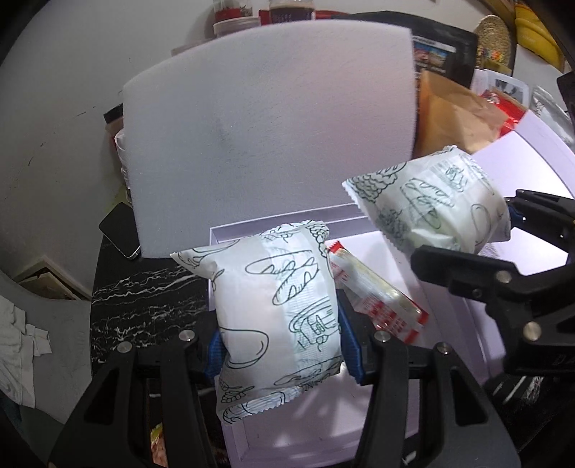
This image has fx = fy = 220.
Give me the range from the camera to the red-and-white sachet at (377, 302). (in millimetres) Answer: 202 mm
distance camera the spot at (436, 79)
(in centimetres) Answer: 16.8 cm
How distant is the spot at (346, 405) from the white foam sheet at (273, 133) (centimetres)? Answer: 26.2 cm
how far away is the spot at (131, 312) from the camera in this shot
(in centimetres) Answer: 21.7 cm
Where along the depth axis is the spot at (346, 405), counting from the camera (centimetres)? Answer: 15.1 cm
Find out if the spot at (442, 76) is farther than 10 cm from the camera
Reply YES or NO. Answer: YES
